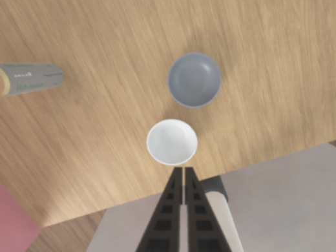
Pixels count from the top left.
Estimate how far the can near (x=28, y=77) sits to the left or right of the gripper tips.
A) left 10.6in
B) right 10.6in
A)
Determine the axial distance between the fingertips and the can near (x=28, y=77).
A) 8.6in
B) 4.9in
A)
